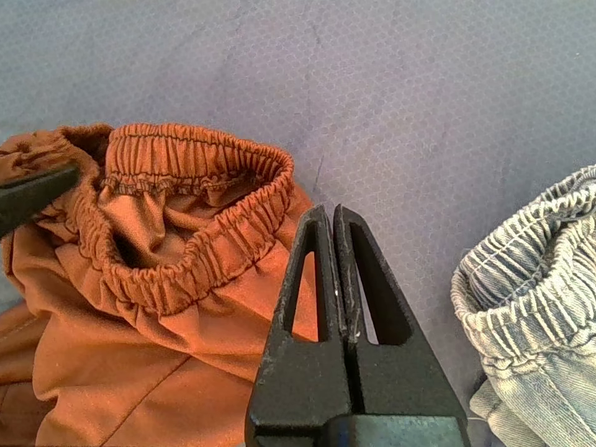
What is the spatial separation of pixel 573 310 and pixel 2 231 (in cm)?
32.3

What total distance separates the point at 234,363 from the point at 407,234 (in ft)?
0.549

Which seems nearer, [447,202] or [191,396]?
[191,396]

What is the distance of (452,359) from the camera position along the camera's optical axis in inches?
11.50

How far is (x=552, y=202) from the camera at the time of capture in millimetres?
229

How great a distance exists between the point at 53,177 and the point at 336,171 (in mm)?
204

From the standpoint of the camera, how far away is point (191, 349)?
0.724 ft

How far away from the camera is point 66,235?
0.255 meters

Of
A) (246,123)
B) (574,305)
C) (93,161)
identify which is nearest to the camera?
(574,305)

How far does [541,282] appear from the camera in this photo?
0.217 m

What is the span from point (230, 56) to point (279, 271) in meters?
0.233

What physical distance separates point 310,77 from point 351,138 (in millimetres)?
69

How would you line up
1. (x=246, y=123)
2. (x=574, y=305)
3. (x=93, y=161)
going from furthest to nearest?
(x=246, y=123), (x=93, y=161), (x=574, y=305)

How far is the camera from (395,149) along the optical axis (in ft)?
1.086

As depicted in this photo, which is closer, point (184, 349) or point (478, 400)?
point (184, 349)

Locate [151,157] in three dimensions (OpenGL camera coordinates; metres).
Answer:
(-0.092, 0.041, -0.249)

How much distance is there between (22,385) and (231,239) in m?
0.195

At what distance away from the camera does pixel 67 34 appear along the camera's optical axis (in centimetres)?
37.2

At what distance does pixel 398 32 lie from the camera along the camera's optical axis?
1.166 feet

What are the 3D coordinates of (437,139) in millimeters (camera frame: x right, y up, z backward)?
(116, 69, -330)

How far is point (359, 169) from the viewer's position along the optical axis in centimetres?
33.0

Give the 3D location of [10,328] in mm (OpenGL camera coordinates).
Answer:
(-219, -80, -298)

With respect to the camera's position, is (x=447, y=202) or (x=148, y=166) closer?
(x=148, y=166)
